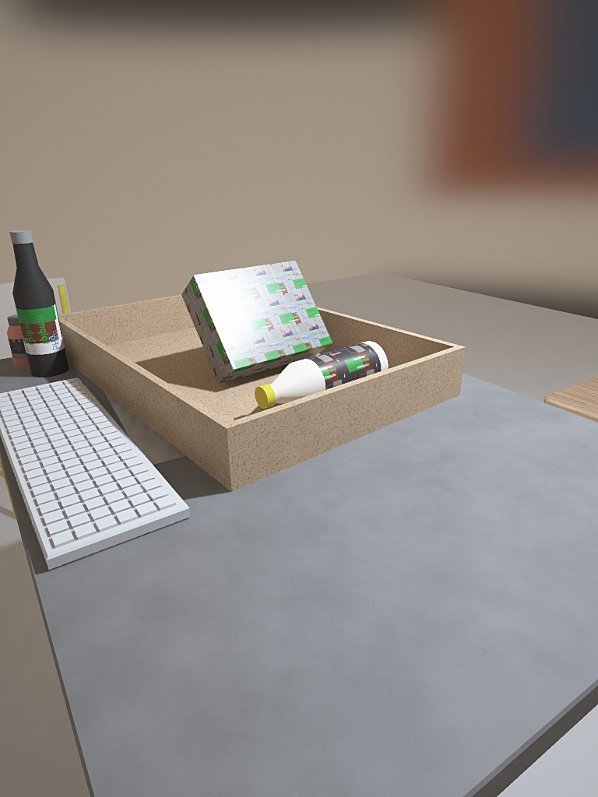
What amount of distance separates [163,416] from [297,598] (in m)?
0.320

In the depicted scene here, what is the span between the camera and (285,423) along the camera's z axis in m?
0.582

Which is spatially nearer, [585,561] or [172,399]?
[585,561]

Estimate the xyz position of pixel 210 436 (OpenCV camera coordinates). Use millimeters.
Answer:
(-94, 40, 567)

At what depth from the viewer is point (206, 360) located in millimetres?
943

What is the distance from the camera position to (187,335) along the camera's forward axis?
1.087 m

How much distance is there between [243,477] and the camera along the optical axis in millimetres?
567

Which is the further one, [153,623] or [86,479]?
[86,479]

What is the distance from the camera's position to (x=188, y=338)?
1071mm

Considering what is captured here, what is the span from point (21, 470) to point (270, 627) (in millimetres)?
352

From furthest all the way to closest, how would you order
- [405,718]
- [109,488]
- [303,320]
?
[303,320]
[109,488]
[405,718]

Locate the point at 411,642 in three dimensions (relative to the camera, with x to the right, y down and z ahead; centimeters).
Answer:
(8.1, 17.5, 38.1)

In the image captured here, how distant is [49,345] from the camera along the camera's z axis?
871 mm

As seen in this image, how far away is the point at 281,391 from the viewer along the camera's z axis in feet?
2.311

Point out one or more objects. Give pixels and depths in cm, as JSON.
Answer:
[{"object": "bottle", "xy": [322, 373], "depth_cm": 72.4}]

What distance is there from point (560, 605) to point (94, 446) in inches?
19.78

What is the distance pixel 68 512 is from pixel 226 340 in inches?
14.70

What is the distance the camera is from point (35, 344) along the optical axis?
2.833 ft
